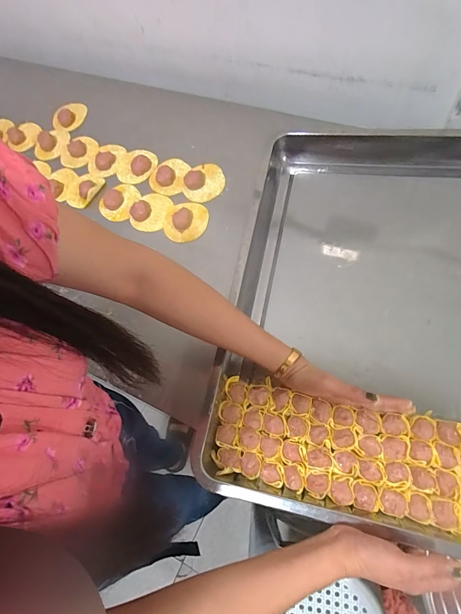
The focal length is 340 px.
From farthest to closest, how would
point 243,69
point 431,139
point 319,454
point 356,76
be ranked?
1. point 243,69
2. point 356,76
3. point 431,139
4. point 319,454

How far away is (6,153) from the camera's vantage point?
9.50 inches

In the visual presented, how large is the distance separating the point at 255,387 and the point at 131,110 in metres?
0.689

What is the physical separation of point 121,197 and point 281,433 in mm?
526

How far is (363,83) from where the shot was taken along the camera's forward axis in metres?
0.624

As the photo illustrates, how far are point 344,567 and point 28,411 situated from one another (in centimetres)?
32.1

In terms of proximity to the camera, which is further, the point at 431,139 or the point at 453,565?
the point at 431,139

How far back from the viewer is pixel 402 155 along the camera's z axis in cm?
57.8

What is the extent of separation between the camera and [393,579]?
0.299m

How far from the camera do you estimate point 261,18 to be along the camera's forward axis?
0.620 metres

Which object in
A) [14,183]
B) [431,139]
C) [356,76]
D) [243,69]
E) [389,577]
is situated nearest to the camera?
[14,183]

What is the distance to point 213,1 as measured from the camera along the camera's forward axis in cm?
64.1

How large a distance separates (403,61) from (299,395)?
55.0 cm

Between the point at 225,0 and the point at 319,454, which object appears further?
the point at 225,0

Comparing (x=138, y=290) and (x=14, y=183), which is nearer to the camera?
(x=14, y=183)

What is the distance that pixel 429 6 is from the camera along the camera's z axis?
49.7cm

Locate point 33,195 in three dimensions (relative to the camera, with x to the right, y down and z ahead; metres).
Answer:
(-0.142, -0.079, 0.250)

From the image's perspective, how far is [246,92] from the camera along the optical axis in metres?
0.748

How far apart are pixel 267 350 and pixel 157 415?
98.2 centimetres

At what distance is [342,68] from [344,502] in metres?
0.684

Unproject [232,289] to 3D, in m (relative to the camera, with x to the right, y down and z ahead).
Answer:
(0.003, -0.023, 0.508)

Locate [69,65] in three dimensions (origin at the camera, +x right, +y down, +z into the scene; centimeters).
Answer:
(-39.9, -59.3, 88.6)

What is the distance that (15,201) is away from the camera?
242mm
